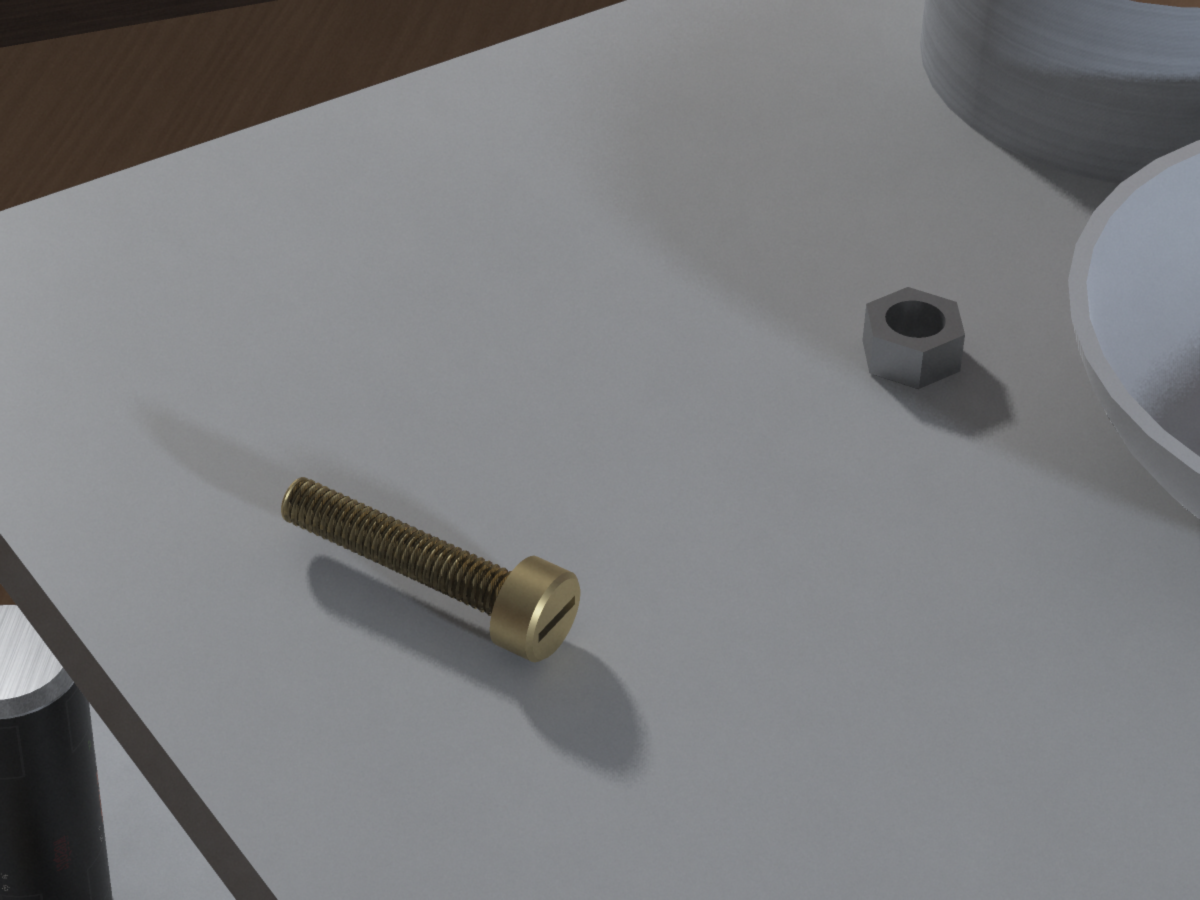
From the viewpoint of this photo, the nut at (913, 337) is 532 millimetres away.
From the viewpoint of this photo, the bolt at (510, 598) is 459 millimetres away.
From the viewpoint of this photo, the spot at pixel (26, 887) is 1031 millimetres away.
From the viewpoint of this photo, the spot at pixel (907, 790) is 449 millimetres away.
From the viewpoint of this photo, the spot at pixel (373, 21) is 3164 millimetres away.
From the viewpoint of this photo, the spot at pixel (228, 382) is 518 millimetres away.
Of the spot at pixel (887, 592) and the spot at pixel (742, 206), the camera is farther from the spot at pixel (742, 206).
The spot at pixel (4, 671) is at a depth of 987 millimetres.
